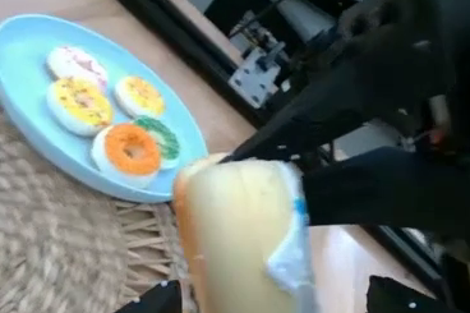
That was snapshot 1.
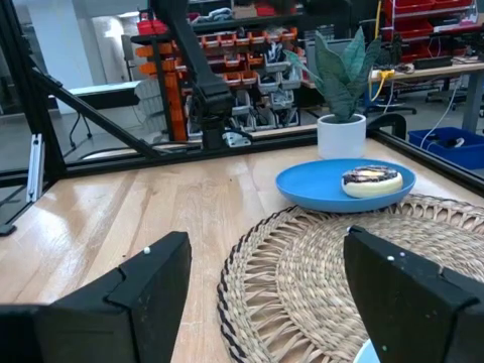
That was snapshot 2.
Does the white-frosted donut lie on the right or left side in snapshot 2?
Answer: right
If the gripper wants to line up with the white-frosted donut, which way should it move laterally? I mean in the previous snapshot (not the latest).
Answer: left
